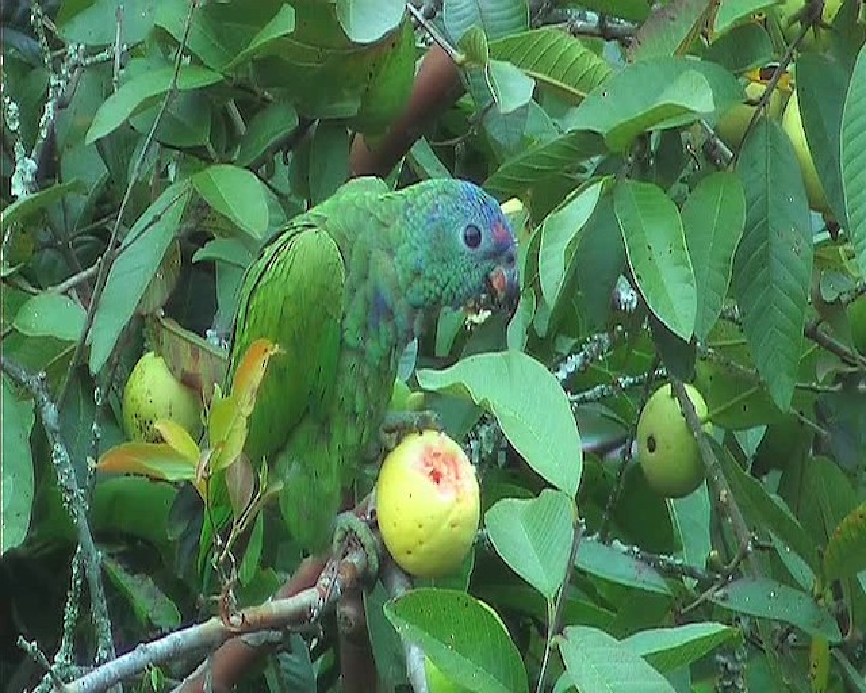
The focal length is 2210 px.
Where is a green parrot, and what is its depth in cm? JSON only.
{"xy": [356, 324], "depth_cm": 113.6}
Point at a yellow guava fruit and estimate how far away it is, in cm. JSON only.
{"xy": [428, 504], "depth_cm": 92.5}
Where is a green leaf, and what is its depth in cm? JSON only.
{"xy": [774, 257], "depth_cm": 99.8}
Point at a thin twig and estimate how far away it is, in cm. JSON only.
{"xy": [716, 477], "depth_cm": 106.3}
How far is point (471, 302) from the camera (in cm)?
111.7
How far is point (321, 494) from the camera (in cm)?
110.8
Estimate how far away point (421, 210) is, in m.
1.107
